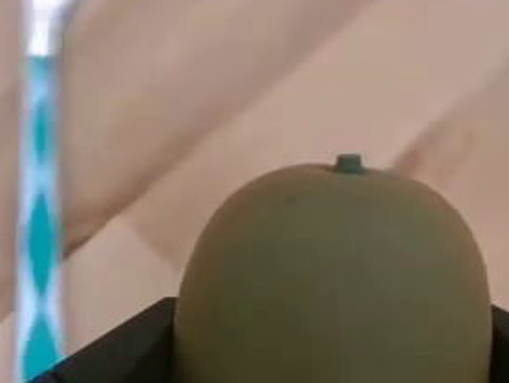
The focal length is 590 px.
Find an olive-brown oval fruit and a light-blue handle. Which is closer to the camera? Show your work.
Olive-brown oval fruit: at (337, 332), depth ≈ 7.7 cm
Light-blue handle: at (39, 224), depth ≈ 16.5 cm
Comparison: 7.7 < 16.5
Closer: olive-brown oval fruit
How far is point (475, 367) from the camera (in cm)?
8.4
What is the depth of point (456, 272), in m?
0.083
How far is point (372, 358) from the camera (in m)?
0.076
